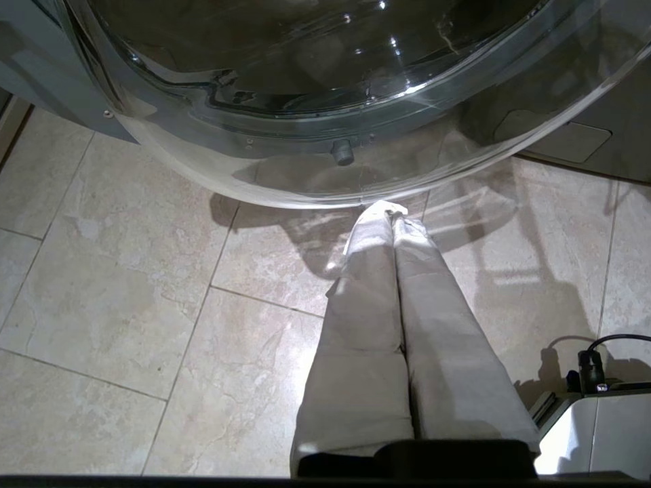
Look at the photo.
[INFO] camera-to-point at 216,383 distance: 73 cm
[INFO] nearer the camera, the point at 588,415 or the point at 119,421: the point at 588,415
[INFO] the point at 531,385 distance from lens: 68 cm
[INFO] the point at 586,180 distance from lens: 77 cm
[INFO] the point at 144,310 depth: 78 cm
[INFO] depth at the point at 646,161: 69 cm
